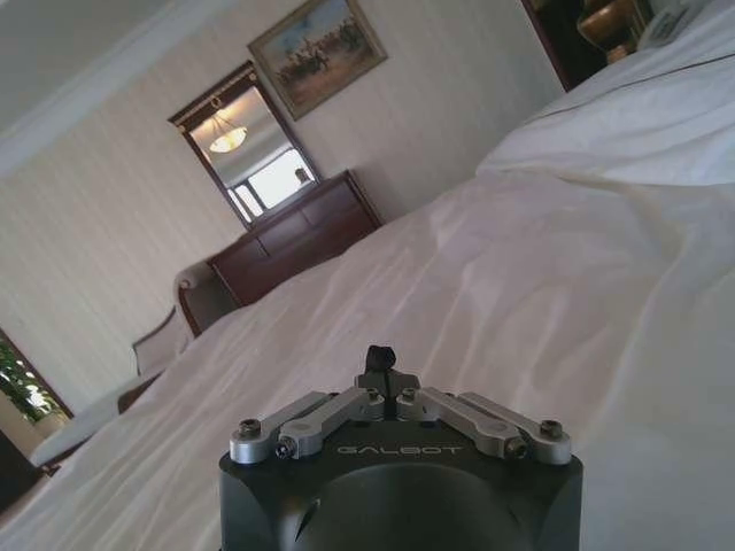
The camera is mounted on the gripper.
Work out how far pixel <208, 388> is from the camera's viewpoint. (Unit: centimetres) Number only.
81
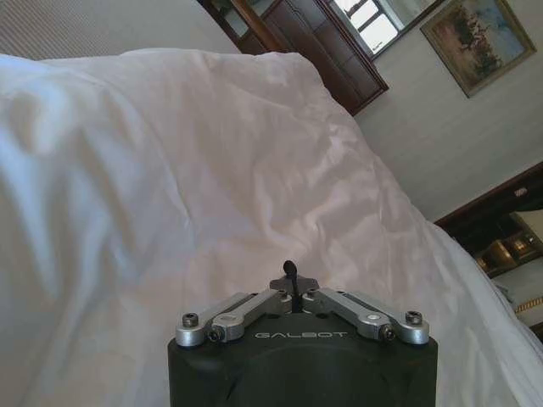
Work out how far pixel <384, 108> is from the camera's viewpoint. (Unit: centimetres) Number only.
332
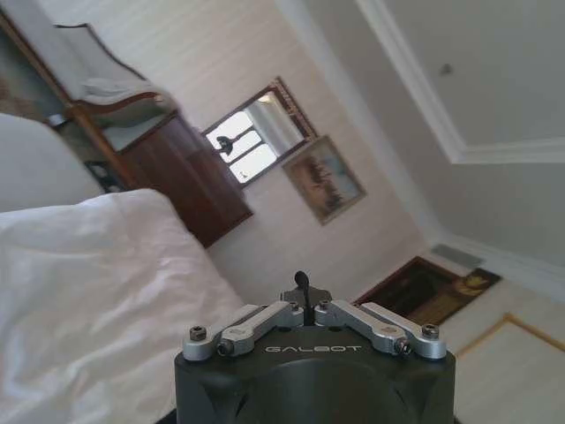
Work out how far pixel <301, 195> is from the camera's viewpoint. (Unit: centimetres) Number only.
377
